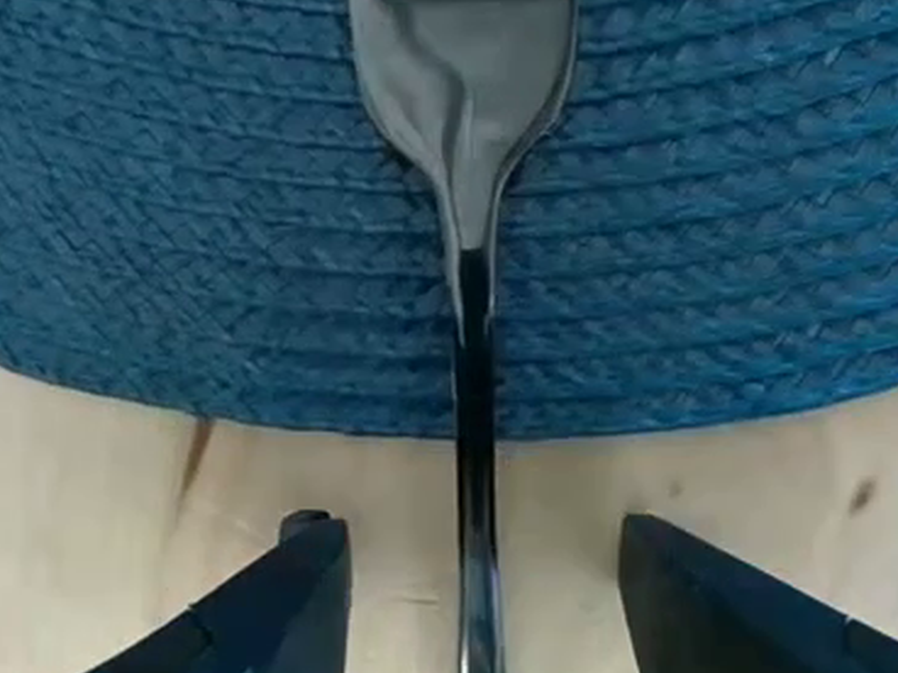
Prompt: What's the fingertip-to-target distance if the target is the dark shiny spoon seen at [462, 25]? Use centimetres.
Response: I estimate 6.6 centimetres.

